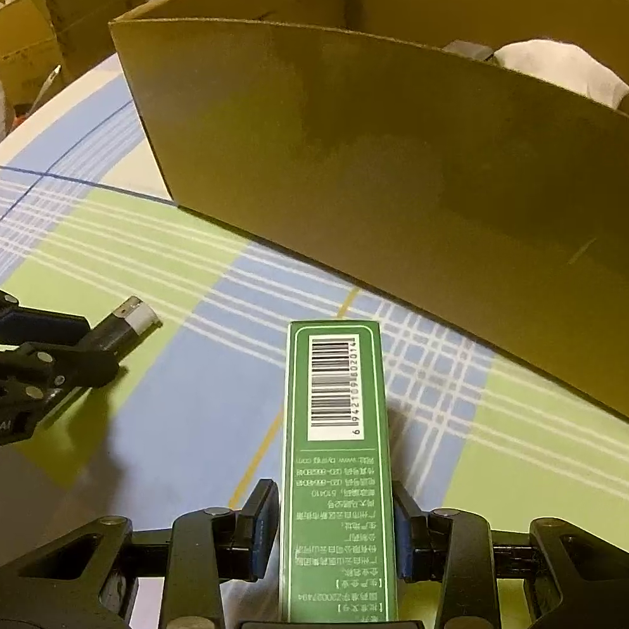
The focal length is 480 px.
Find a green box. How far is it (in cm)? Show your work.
Pixel: (335, 446)
Opposite edges: (284, 471), (390, 471)
Size in pixels = 390 - 284 = 106 px
Physical size ≈ 2.6 cm
Depth = focal length * physical size / size in pixels = 480 * 2.6 / 106 = 11.8 cm
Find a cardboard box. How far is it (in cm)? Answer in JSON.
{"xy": [457, 192], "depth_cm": 15.0}
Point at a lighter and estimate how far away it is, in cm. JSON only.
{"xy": [127, 326], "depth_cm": 22.0}
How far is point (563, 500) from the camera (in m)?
0.17
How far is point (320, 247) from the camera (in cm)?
22.5
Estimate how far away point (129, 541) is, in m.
0.08
